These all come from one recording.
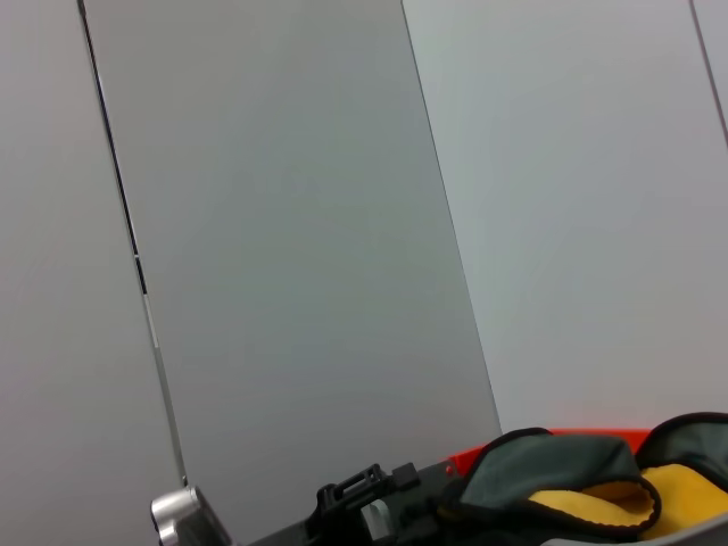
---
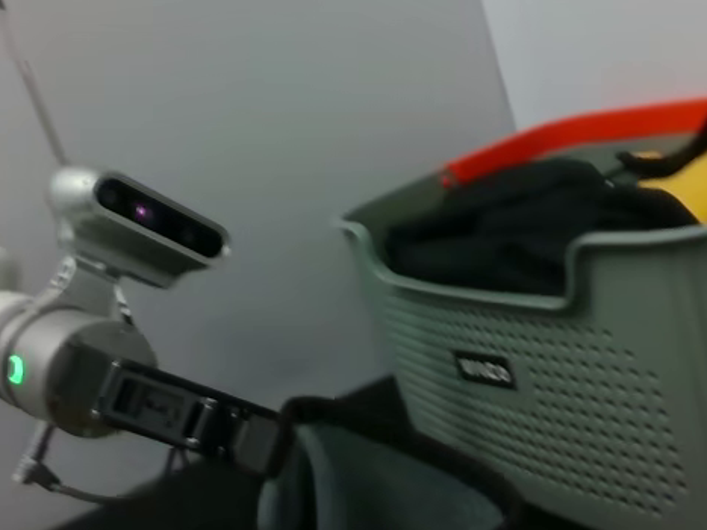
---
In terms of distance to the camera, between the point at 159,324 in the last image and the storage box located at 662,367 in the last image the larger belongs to the point at 159,324 in the last image.
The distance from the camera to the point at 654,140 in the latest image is 673 millimeters.
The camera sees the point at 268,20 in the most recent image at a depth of 755 millimeters.
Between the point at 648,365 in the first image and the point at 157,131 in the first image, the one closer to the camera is the point at 648,365 in the first image.
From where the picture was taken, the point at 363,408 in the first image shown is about 812 millimeters away.
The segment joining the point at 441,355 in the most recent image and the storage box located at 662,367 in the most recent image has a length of 178 millimeters.
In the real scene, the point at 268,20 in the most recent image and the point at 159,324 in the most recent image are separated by 267 millimeters, point to point.
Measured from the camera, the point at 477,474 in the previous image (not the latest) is 593 millimeters away.
